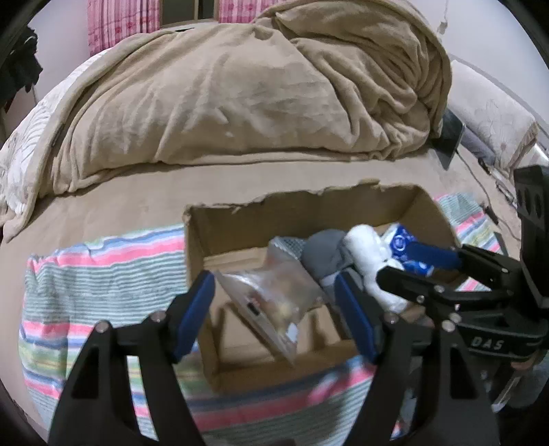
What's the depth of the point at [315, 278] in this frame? About 17.1 cm from the camera.
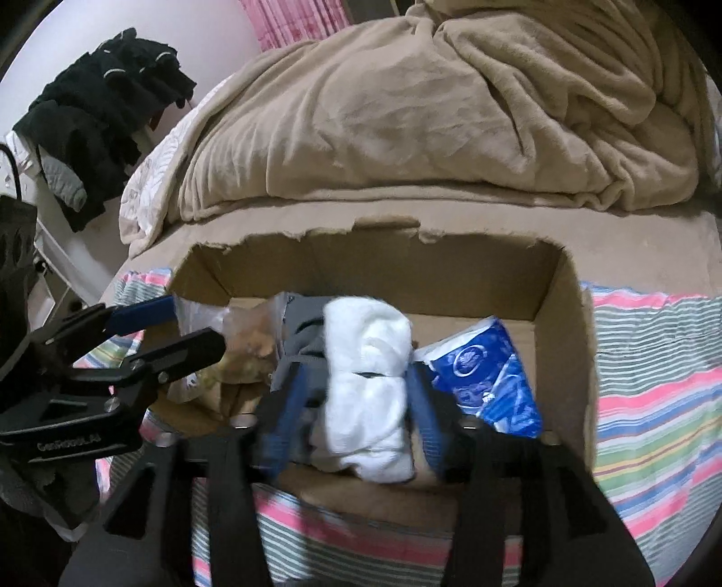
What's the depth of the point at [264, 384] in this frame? About 17.9 cm from the camera.
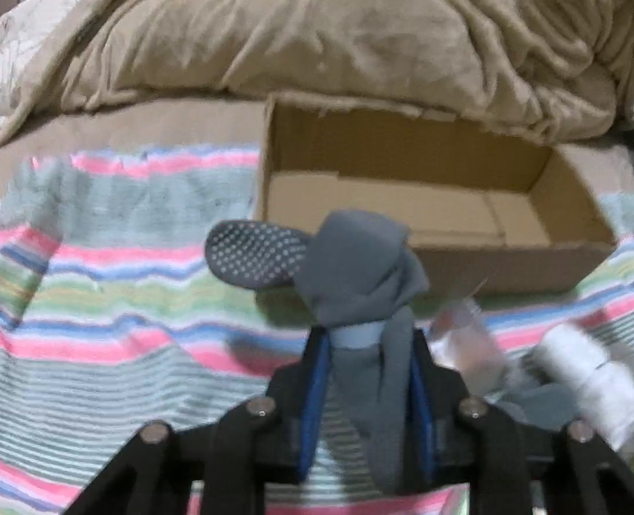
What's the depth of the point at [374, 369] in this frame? About 10.6 cm from the camera.
